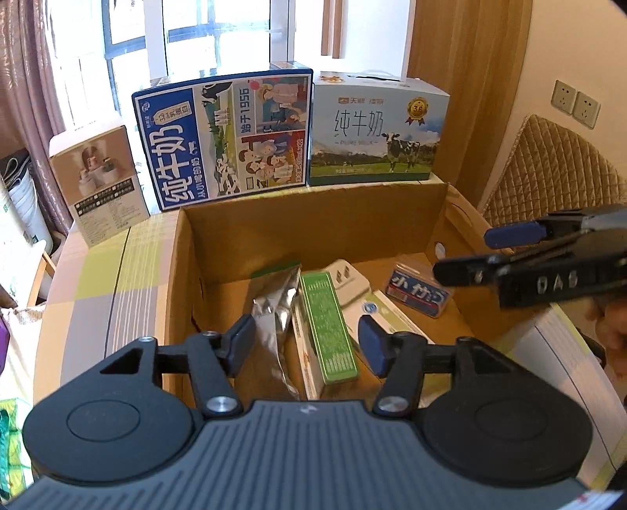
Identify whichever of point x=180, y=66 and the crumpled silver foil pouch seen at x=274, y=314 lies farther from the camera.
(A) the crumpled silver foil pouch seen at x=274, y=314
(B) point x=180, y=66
B
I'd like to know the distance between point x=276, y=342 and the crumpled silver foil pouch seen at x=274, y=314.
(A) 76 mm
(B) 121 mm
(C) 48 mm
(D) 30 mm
D
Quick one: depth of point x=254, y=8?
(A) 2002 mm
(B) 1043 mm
A
